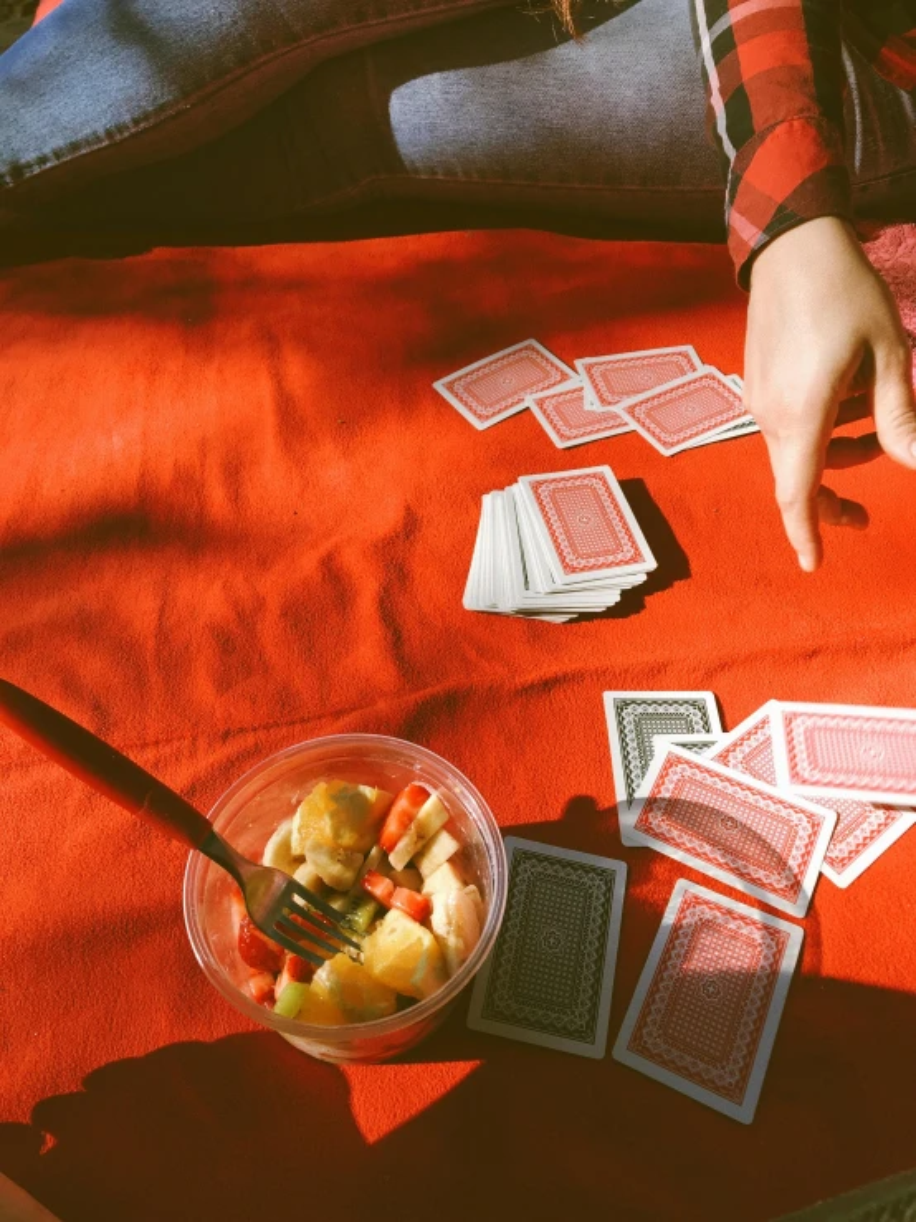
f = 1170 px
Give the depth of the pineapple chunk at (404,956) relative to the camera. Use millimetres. Measured from the camera, the pineapple chunk at (404,956) is 414 millimetres away.
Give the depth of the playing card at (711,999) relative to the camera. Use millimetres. Measured from the camera, the playing card at (711,999) is 464 millimetres away.
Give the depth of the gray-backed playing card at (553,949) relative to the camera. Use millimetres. Measured from the camera, the gray-backed playing card at (553,949) is 477 millimetres away.
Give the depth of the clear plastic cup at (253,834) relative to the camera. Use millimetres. Measured from the camera, the clear plastic cup at (253,834) is 473 millimetres away.
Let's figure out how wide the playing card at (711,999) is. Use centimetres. The playing card at (711,999) is approximately 5.8 centimetres in width.
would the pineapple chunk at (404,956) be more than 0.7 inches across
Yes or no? Yes
